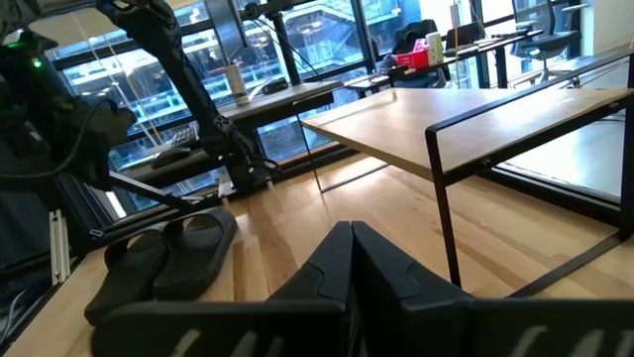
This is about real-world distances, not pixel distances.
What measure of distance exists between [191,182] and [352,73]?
115.77 inches

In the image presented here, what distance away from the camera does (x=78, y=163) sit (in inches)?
15.84

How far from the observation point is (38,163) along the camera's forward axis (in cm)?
36.0

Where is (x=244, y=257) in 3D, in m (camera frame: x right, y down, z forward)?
(-0.122, 0.116, 0.485)

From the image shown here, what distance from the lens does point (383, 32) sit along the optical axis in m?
3.459

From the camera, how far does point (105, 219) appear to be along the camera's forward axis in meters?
0.736

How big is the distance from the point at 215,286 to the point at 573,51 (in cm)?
448.8

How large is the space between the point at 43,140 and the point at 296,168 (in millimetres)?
475

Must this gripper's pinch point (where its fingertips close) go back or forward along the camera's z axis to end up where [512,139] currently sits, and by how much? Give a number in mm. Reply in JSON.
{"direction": "forward", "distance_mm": 119}

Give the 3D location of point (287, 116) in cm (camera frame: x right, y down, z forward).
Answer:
(-12.3, -21.2, 107.1)

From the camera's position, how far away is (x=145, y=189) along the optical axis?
0.693 m

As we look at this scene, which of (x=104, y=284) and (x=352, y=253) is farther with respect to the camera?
(x=104, y=284)

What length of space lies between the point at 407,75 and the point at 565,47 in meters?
2.281

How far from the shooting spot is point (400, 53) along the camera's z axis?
276.8 cm

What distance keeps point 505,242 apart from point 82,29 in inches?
143.35

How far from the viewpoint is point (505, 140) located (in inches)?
9.08

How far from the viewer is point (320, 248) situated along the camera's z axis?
0.083m

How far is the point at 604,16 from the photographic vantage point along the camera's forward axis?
3359mm

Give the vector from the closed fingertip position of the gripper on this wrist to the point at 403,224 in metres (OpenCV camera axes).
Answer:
(0.099, 0.043, 0.338)

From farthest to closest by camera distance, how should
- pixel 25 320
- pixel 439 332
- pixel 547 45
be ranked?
pixel 547 45 > pixel 25 320 > pixel 439 332

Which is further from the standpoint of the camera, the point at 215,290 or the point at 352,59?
the point at 352,59

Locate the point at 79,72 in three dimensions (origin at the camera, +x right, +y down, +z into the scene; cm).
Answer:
(-221.6, -97.1, 287.2)

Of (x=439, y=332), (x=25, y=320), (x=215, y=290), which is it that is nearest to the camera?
(x=439, y=332)

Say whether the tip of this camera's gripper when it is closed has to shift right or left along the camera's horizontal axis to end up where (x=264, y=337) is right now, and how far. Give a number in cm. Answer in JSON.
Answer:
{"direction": "left", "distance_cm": 1.7}

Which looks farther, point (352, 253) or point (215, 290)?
point (215, 290)

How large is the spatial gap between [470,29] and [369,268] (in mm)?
3547

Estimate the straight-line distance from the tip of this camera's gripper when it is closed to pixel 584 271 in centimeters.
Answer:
29.9
